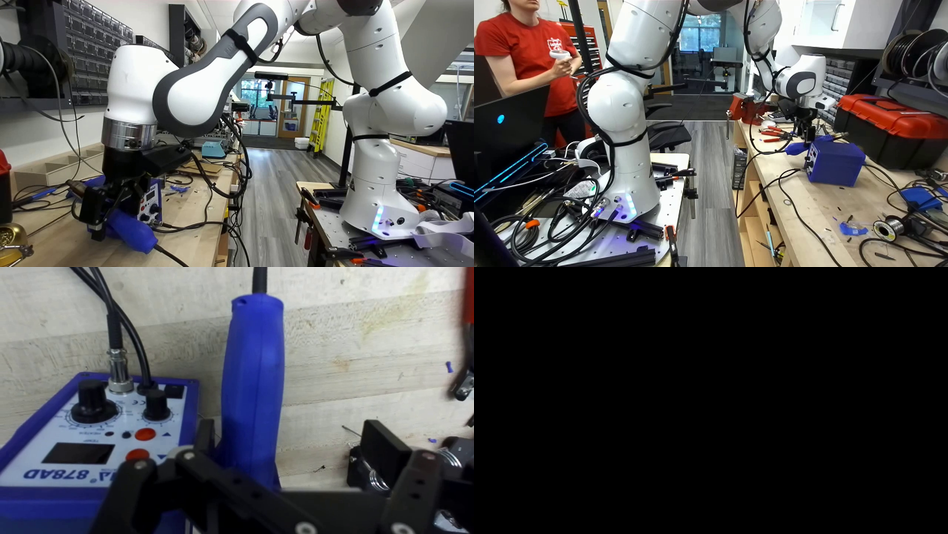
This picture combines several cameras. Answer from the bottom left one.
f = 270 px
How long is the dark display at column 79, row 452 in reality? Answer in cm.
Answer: approximately 3.1 centimeters
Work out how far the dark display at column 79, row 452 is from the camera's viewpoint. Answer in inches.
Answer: approximately 5.8 inches
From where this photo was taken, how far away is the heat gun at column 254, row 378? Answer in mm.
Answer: approximately 149 millimeters
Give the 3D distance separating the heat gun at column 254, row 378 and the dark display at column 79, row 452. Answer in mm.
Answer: approximately 104 millimeters
